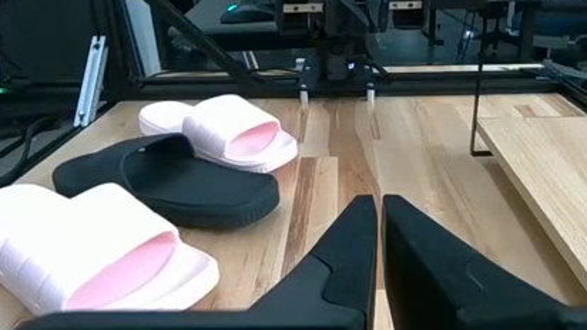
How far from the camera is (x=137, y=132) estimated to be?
66.2 cm

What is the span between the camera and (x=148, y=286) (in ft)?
1.13

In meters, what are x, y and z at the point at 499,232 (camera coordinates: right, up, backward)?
(0.183, -0.060, -0.397)

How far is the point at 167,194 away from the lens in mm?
449

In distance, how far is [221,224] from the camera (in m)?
0.43

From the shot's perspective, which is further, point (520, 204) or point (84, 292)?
point (520, 204)

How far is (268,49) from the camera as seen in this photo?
1056 mm

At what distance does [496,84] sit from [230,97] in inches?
17.68

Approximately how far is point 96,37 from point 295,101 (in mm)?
329

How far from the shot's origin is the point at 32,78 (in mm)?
864

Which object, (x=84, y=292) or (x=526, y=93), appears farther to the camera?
(x=526, y=93)

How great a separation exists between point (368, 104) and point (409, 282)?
662mm

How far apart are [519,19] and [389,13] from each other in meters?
2.89

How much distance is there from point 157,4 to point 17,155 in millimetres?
291

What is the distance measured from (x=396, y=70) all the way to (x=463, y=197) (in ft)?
1.43

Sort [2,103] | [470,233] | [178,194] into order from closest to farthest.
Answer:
1. [470,233]
2. [178,194]
3. [2,103]

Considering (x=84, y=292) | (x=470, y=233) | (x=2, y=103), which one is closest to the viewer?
(x=84, y=292)

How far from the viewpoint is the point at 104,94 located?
2.576 feet

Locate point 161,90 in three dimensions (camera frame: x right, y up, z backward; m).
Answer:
(-0.220, 0.128, -0.798)

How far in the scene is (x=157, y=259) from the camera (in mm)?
360

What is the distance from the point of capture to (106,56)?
2.461ft

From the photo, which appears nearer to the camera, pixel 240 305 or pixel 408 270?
pixel 408 270

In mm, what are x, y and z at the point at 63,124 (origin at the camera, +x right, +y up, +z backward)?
(-340, 62, -717)
